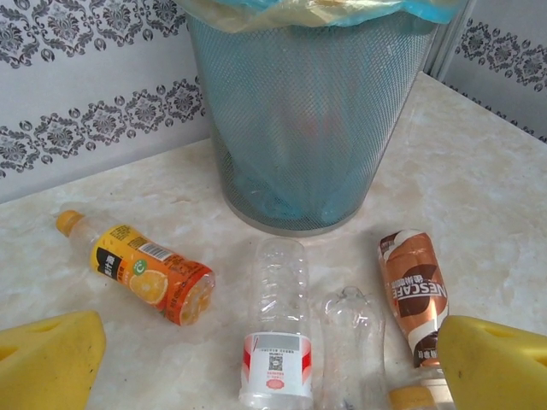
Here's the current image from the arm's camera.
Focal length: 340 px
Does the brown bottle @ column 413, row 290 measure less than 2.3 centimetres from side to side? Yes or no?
no
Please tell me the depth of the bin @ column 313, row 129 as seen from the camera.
~31.0 centimetres
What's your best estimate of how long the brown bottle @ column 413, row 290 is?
~13.8 centimetres
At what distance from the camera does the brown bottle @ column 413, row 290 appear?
~33.0 centimetres
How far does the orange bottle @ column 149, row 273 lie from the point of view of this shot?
~33.4 centimetres
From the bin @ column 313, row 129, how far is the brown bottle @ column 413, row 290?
~18.6 centimetres
